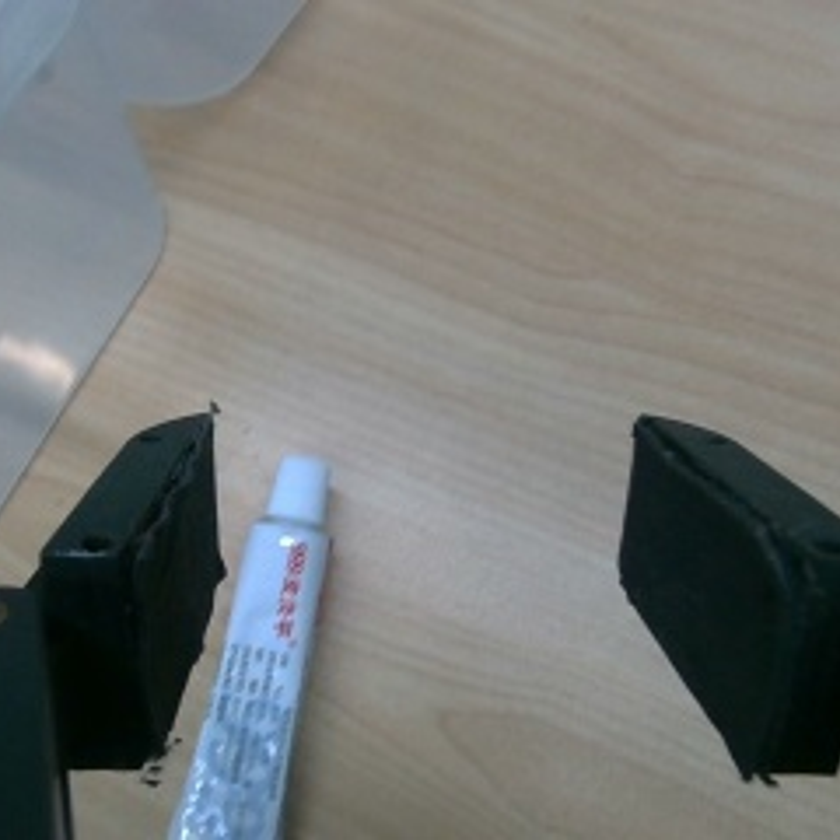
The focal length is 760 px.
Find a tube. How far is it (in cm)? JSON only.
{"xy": [260, 673], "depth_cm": 17.6}
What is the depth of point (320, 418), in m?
0.213
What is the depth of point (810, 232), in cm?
22.9
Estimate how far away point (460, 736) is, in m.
0.185
